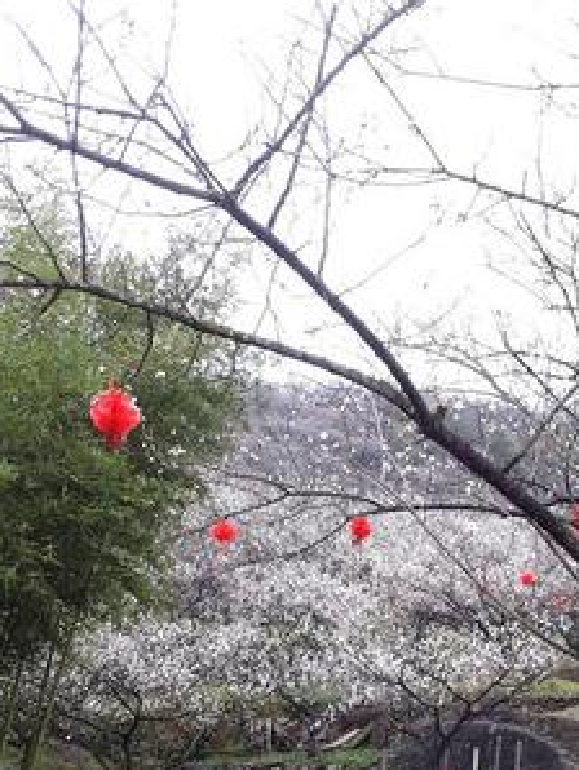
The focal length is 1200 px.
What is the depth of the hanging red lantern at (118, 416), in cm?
432.4
